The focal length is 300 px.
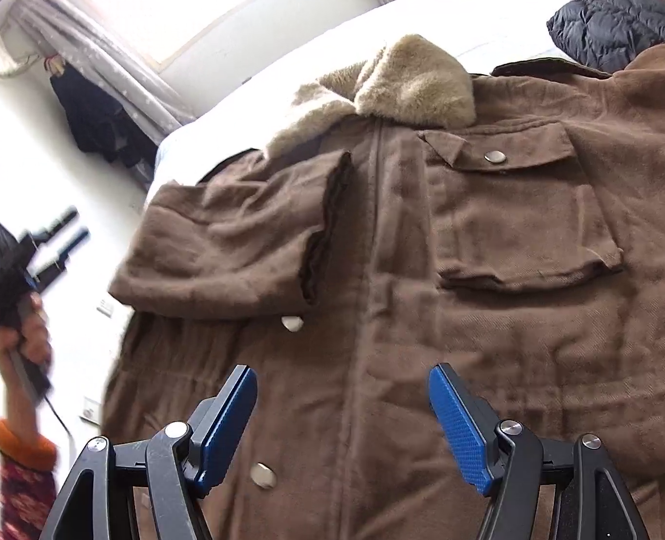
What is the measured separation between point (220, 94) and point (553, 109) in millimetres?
2230

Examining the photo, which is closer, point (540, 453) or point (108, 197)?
point (540, 453)

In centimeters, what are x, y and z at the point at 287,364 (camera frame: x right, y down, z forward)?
(-3.0, 6.3, 19.0)

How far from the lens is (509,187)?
6.94 inches

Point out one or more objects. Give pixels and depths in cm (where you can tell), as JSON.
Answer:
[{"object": "folded sleeve", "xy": [226, 249]}, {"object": "collar", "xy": [406, 79], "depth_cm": 25.7}]

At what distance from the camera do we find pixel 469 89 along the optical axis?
0.780 feet

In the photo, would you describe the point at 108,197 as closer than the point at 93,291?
No

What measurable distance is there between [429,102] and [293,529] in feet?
1.139

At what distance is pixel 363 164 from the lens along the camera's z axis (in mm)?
263

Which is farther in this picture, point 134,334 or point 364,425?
point 134,334

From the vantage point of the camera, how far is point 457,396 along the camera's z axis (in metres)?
0.084

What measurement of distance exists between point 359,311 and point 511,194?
13.2cm

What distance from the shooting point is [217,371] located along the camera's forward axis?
0.218m

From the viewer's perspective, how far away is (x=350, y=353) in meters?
0.173

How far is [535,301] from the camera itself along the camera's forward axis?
13.0 centimetres

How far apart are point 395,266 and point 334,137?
190mm

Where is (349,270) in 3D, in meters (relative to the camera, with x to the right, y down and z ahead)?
(0.012, 0.000, 0.209)

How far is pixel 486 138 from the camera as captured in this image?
0.672 feet
